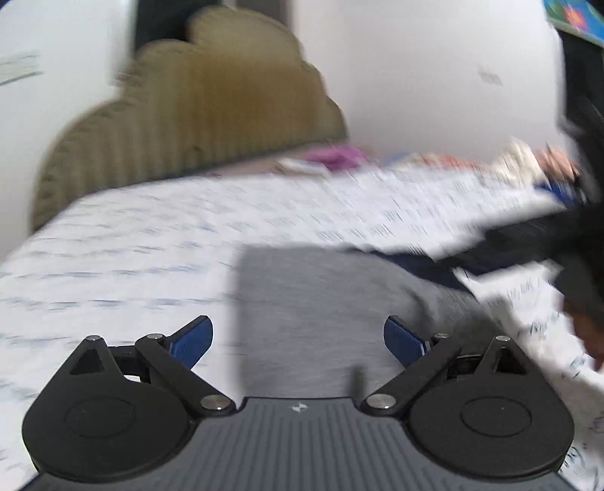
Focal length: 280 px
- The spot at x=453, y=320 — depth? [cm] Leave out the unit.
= 17.9
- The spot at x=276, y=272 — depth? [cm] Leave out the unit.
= 23.8
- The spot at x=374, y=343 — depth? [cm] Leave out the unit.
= 17.4
